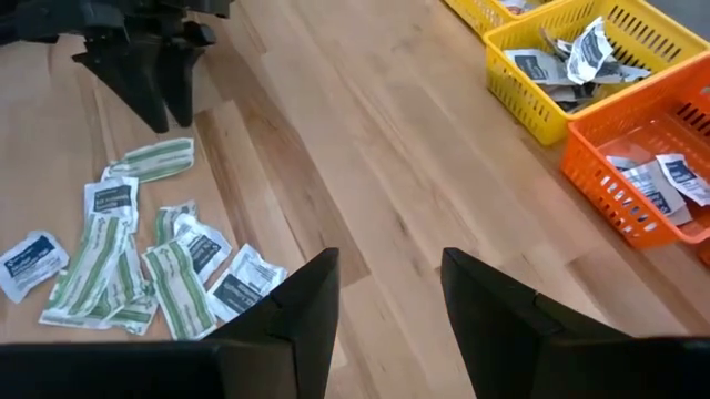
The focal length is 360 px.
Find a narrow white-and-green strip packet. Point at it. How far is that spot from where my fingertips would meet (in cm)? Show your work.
Where the fingertips would meet: at (394, 261), depth ≈ 10.9 cm
Narrow white-and-green strip packet: at (191, 319), depth ≈ 27.0 cm
Forward = object depth - fingertip depth = 27.0 - 10.9 = 16.1 cm
Right of the fingertips ≈ -13.8 cm
Down from the fingertips ≈ 7.2 cm
Distance = sqrt(forward^2 + right^2 + down^2) = sqrt(16.1^2 + (-13.8)^2 + 7.2^2) = 22.4 cm
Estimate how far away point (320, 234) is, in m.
0.30
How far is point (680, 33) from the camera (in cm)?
30.4
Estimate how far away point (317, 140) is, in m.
0.34
